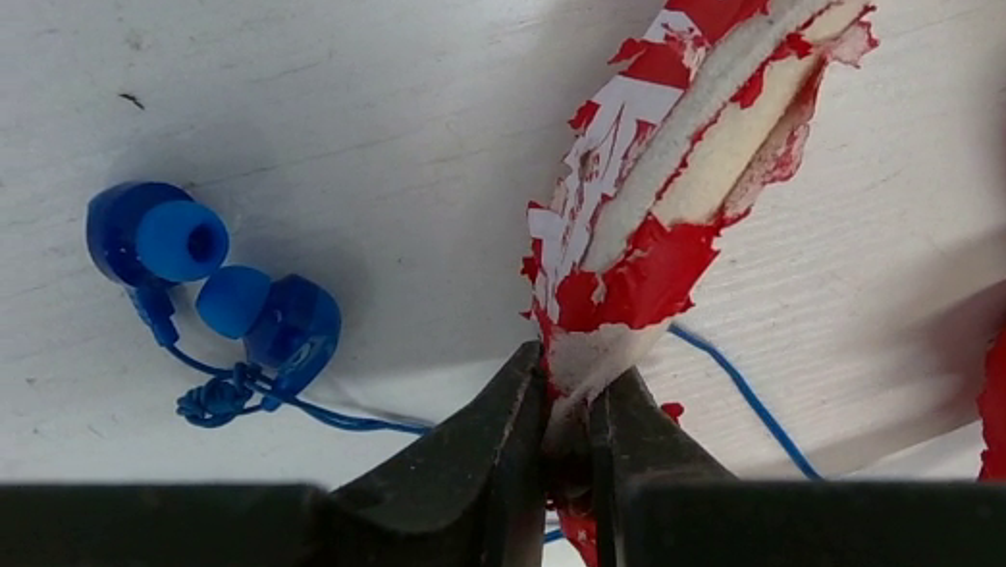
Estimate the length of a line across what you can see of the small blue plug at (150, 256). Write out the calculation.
True span: about 1.7 cm
Endpoints: (118, 283), (209, 209)
Span in the image = sqrt((209 - 118)^2 + (283 - 209)^2) = 117 px
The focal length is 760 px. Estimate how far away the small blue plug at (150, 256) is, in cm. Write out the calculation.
Distance = focal length * true span / span in the image = 760 * 1.7 / 117 = 11.0 cm
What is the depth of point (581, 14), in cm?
11.8
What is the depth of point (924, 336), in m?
0.184
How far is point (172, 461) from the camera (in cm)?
14.8
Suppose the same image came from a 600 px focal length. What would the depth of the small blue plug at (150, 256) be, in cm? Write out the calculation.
Distance = focal length * true span / span in the image = 600 * 1.7 / 117 = 8.7 cm
